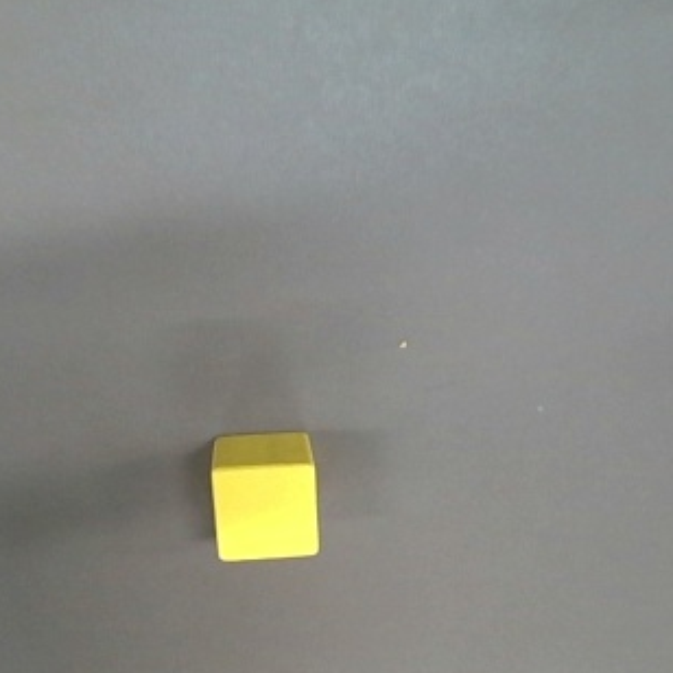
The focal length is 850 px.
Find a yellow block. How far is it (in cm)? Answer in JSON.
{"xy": [261, 473], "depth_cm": 41.0}
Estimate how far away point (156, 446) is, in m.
0.449
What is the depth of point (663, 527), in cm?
47.9
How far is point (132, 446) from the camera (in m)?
0.449
